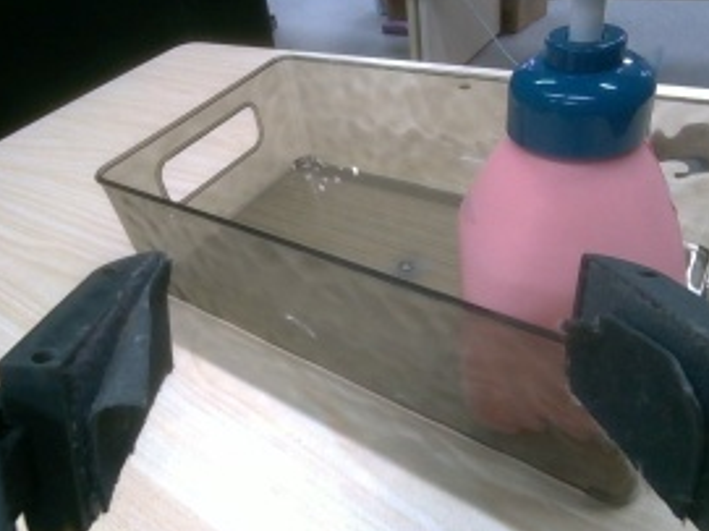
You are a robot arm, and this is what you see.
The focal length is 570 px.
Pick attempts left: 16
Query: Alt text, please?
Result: A pink bottle with a blue top stands in a see-through brownish bin on a light wood table, seen between two dark gripper fingers.
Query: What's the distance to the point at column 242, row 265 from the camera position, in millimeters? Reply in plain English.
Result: The distance between the lens and the point at column 242, row 265 is 240mm.
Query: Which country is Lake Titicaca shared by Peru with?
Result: Bolivia
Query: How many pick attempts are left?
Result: There are 16 pick attempts left.
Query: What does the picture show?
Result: It shows a gripper's view of a clear brownish bin on a wooden table, holding a pink bottle with a blue top.
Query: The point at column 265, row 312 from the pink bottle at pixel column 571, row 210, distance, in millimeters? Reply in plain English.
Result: The Euclidean distance from the point at column 265, row 312 to the pink bottle at pixel column 571, row 210 measures 146mm.
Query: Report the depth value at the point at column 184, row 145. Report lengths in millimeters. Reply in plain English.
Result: The depth of the point at column 184, row 145 is 313mm.
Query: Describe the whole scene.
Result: A translucent brownish bin with a cut-out handle sits on a pale wood-grain table, with a pink bottle with a blue top standing at its right side. Two dark gripper fingers reach in from the left and right edges. Behind the table, part of the floor and a dark area are visible.
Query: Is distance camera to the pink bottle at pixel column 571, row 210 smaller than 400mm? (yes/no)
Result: Yes
